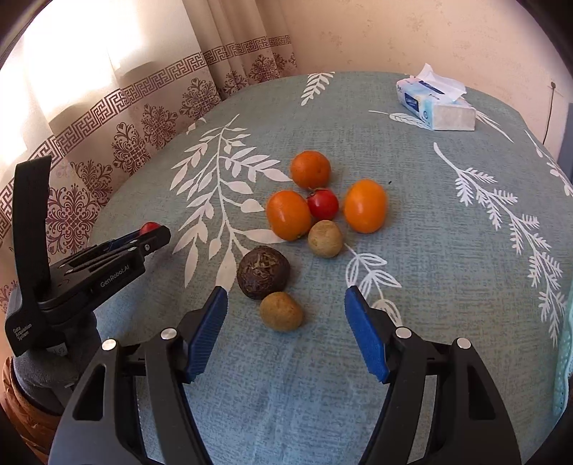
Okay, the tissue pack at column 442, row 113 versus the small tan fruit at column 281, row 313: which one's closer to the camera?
The small tan fruit

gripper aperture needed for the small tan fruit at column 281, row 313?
Approximately 2.8 cm

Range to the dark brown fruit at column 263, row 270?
Approximately 14.7 cm

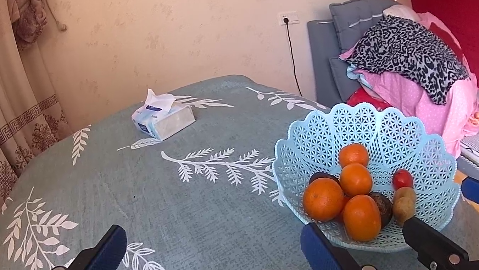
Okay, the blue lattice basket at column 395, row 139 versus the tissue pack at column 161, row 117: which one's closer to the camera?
The blue lattice basket

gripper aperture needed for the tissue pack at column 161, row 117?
Approximately 8.8 cm

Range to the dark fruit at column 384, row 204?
Approximately 16.0 cm

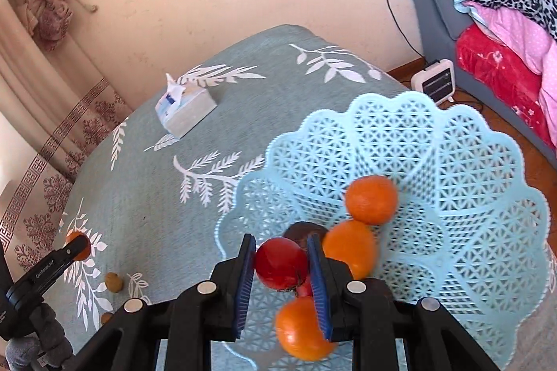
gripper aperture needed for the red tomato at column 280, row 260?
Approximately 2.5 cm

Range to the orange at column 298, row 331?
Approximately 11.3 cm

